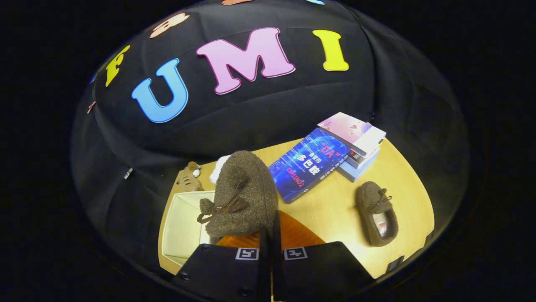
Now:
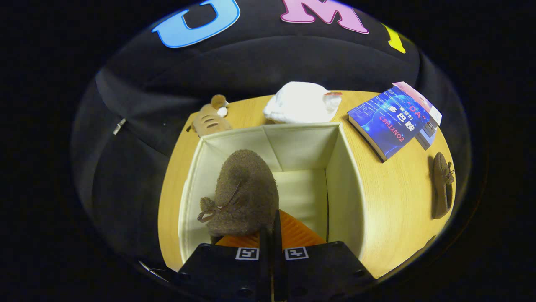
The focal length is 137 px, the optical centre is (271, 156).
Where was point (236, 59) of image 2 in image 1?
[198, 133]
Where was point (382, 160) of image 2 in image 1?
[287, 203]
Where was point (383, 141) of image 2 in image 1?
[285, 190]
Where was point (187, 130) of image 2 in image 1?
[177, 183]
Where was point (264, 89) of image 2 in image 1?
[224, 152]
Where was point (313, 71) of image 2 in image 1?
[253, 133]
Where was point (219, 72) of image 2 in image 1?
[190, 142]
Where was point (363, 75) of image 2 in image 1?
[300, 123]
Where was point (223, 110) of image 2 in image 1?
[197, 171]
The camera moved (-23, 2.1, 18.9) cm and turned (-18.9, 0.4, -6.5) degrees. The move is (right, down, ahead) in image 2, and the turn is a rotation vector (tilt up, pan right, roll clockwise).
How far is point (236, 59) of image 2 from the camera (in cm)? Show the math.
Same point in image 1: (198, 133)
Lens distortion: too large to triangulate
Depth ≈ 36.5 cm
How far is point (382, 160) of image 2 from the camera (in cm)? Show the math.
Same point in image 1: (287, 203)
Lens distortion: too large to triangulate
Depth ≈ 26.0 cm
